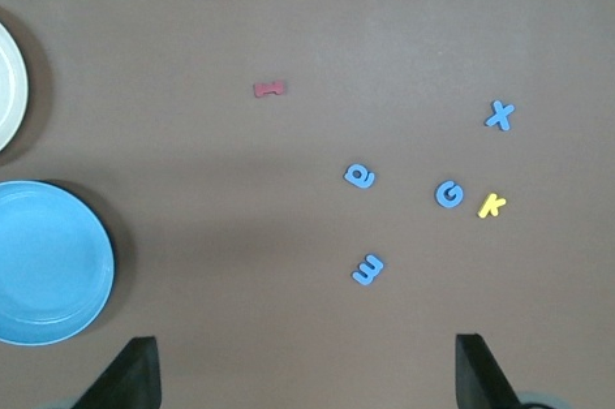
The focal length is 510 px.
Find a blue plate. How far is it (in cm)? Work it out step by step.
Position in the image: (24, 249)
Edge pixels: (27, 181), (27, 344)
Apparent span = 344 - 181 = 163 px
Physical span ≈ 19.6 cm
Distance = focal length · physical span / apparent span = 510 · 19.6 / 163 = 61.3 cm
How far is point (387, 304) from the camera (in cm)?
63.1
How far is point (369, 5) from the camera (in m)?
0.586
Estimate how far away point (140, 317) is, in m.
0.619
